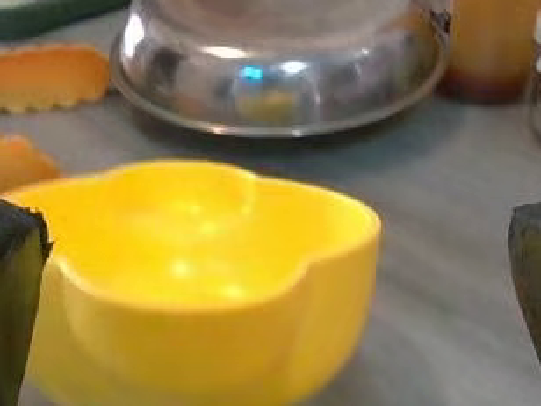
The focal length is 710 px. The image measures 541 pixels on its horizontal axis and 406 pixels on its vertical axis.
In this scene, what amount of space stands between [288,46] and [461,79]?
11.0 centimetres

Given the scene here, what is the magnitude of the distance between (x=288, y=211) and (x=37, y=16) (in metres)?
0.332

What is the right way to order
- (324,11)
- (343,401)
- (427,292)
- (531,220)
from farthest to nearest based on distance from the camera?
1. (324,11)
2. (427,292)
3. (343,401)
4. (531,220)

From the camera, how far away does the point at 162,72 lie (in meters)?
0.342

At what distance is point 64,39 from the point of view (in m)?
0.484

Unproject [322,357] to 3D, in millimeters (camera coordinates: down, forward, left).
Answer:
(37, 173, -12)

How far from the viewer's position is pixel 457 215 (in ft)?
0.974

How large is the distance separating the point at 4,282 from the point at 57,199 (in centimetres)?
14.0

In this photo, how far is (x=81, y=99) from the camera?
390mm

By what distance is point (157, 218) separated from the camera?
9.47 inches

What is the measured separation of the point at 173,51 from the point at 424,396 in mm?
203

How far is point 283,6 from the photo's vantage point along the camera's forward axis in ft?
1.161

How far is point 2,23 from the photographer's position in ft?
1.568

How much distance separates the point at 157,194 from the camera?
0.242 m

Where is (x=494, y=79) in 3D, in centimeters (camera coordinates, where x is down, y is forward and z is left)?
(-6.6, 37.6, -11.8)

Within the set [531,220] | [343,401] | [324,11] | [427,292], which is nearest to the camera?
[531,220]

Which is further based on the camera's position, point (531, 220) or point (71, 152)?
point (71, 152)

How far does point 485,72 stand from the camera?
37.6 centimetres

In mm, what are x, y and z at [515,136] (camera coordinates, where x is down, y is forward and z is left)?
(-34, 354, -121)

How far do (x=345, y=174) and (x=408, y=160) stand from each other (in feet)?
0.108

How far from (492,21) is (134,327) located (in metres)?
0.282

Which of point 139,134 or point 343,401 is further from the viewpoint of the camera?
point 139,134
